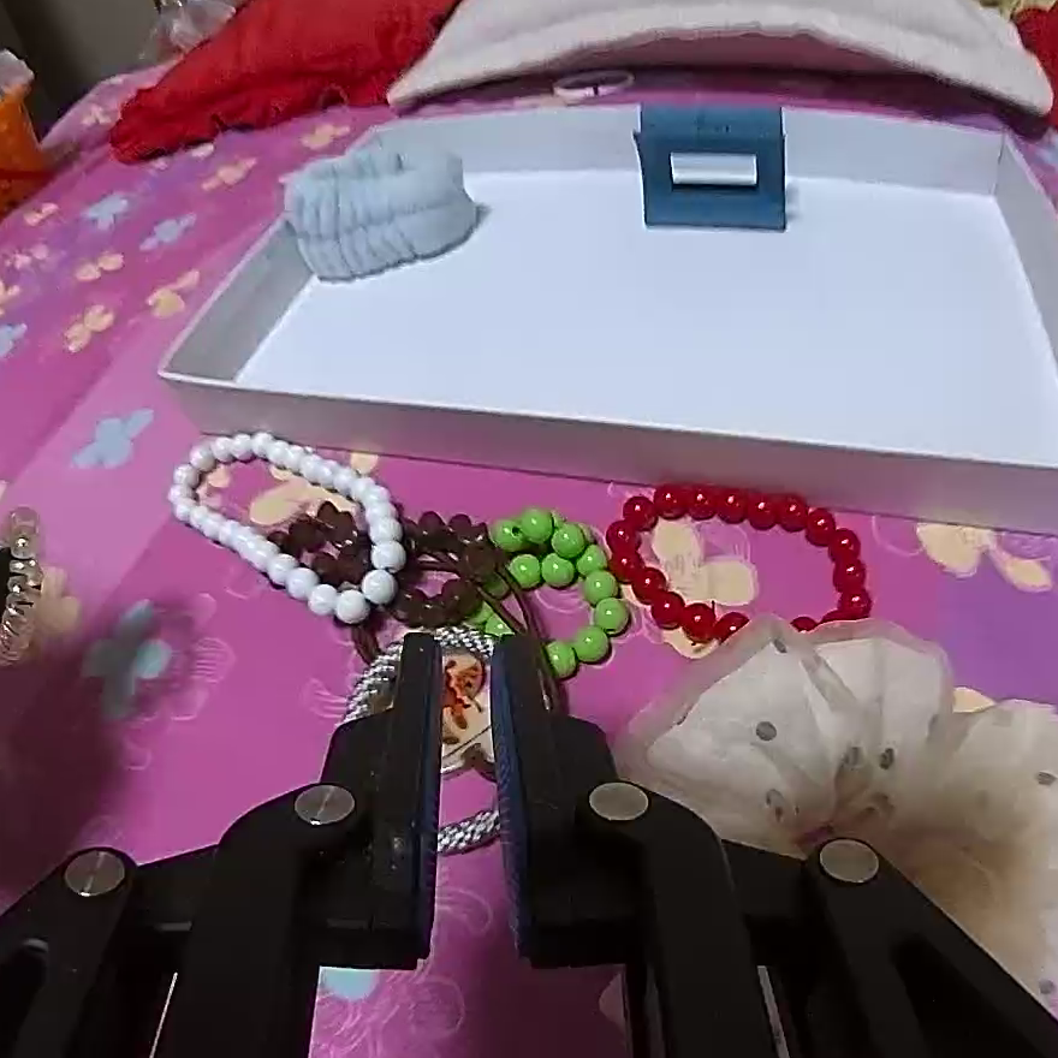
How far apart, point to point, are the cream scrunchie at (901, 773) and the grey scrunchie at (378, 214)? (in millimetres) Answer: 292 millimeters
Please work out how wide the grey scrunchie at (378, 214) is. (in millimetres) Answer: 84 millimeters
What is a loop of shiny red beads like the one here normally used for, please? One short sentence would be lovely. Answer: It is normally worn around the wrist as a bracelet.
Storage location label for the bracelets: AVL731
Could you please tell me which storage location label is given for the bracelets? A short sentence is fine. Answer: The storage location label for the bracelets is AVL731.
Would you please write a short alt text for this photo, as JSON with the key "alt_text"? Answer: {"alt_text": "A black gripper above beaded bracelets and hair accessories on a pink floral cloth, beside a shallow white box"}
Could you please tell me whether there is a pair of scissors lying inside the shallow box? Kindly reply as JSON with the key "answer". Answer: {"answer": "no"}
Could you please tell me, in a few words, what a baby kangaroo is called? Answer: A joey
